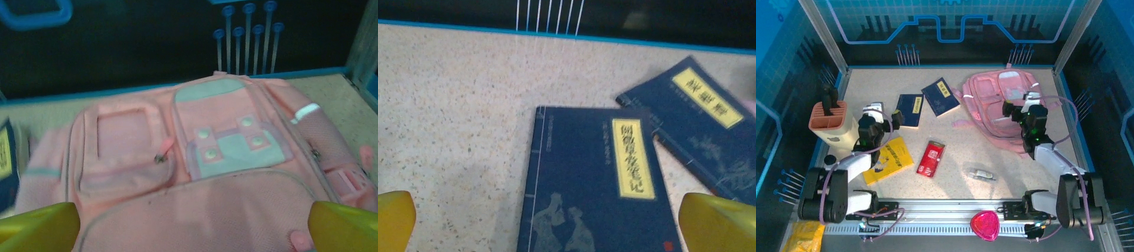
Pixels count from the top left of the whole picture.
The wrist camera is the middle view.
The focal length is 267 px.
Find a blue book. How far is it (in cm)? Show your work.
Pixel: (596, 199)
Edges: (525, 189), (666, 189)
Size in pixels = 666 - 525 = 141 px
Physical size ~ 12.9 cm
Depth = focal length * physical size / size in pixels = 267 * 12.9 / 141 = 24.4 cm
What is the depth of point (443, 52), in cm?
39.4
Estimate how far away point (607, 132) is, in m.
0.288
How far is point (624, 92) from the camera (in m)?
0.349
